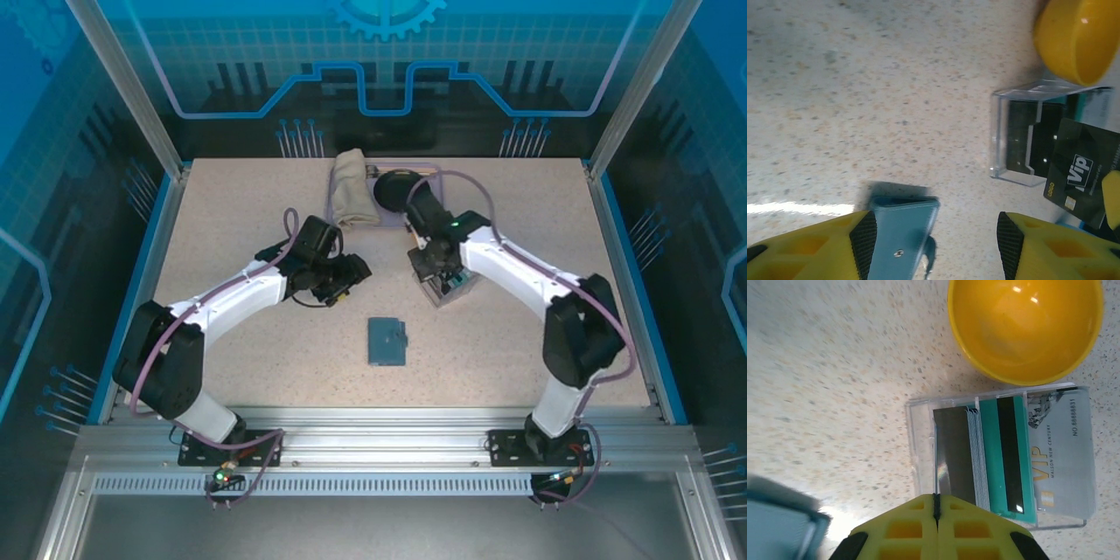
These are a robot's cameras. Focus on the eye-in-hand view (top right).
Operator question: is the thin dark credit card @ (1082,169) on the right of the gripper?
yes

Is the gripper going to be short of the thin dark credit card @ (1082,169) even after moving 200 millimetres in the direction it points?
no

